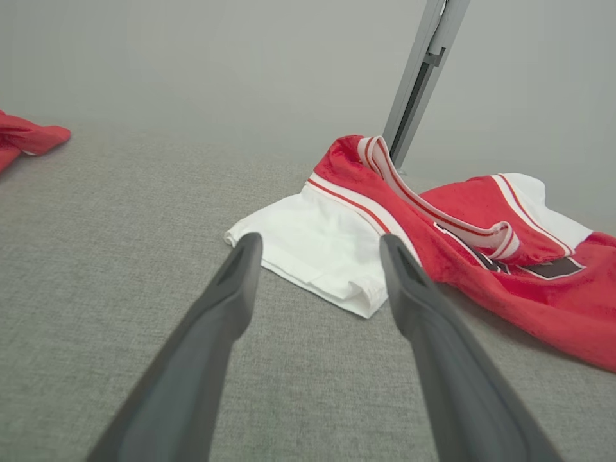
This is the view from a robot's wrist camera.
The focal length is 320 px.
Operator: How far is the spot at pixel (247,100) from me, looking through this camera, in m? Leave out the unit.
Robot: 0.627
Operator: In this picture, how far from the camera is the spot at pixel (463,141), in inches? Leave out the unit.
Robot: 26.3
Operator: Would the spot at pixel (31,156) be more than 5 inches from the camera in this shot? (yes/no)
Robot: Yes
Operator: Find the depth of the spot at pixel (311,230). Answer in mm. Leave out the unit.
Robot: 249
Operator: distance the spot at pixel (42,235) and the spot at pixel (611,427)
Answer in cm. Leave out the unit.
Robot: 37.7
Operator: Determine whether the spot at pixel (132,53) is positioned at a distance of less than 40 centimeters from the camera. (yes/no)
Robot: No
